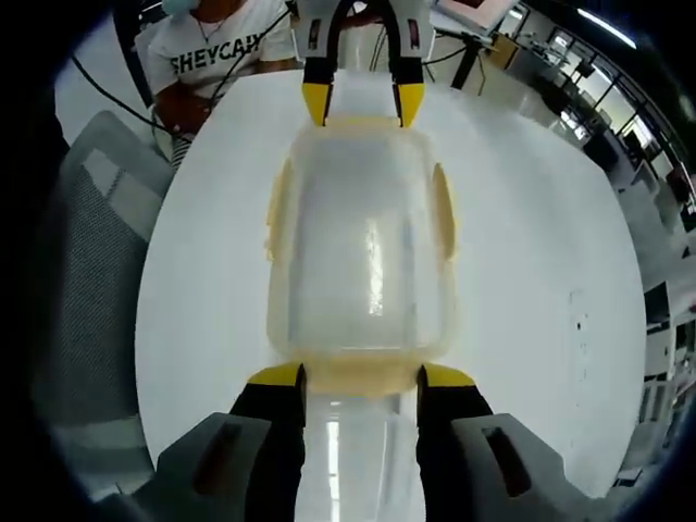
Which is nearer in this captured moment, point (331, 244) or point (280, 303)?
point (331, 244)

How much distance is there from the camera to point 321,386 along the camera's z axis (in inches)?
4.39

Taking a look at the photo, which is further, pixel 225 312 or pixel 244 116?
pixel 244 116

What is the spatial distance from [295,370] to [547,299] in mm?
306

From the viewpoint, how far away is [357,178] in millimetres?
173

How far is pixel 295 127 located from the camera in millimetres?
266

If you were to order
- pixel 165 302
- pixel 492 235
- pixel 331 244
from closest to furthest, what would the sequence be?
pixel 331 244 < pixel 165 302 < pixel 492 235

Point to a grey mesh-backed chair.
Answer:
[88,261]

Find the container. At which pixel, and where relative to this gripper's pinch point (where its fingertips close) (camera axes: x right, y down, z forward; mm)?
(362, 244), offset (-7, -70, 32)

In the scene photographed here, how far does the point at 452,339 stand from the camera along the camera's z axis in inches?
7.82

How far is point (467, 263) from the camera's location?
22.5cm

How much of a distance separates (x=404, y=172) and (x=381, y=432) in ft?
0.749

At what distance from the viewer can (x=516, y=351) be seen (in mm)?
199

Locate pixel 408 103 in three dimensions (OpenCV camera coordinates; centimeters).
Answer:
(4.1, -12.8, 14.7)

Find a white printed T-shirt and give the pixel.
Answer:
[211,44]

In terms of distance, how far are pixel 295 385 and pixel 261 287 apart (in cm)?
13.4

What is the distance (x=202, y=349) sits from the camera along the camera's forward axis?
0.173 m

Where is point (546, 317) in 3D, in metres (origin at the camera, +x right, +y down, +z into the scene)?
(0.242, 0.067, 0.216)

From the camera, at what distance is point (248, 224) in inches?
8.50

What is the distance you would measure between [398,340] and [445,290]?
67 millimetres
